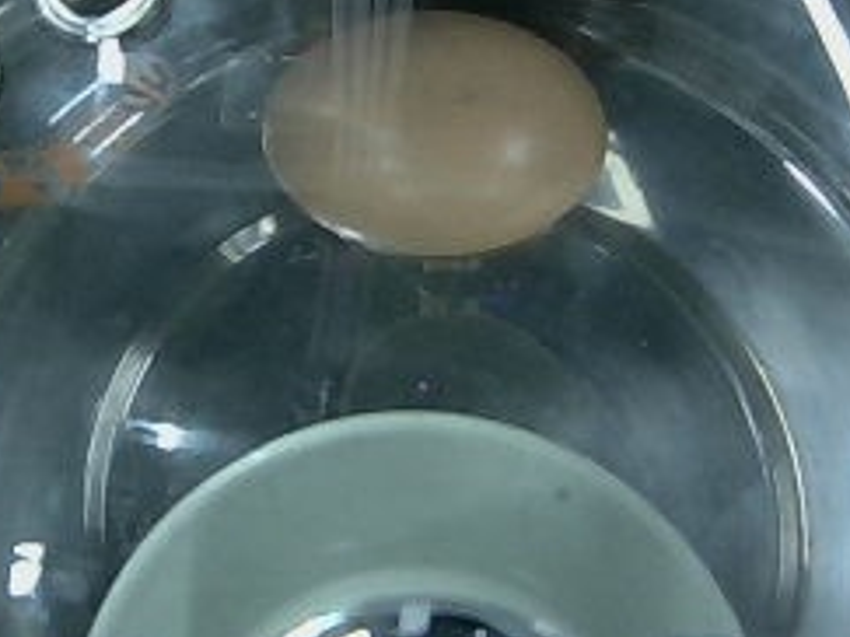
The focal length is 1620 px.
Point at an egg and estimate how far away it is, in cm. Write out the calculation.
Pixel: (431, 127)
Edge pixels: (264, 134), (606, 134)
Apparent span = 606 - 264 = 342 px
True span ≈ 6.0 cm
Depth = focal length · true span / apparent span = 1620 · 6.0 / 342 = 28.4 cm
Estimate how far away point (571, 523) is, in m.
0.16
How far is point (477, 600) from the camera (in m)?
0.15
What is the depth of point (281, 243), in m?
0.30
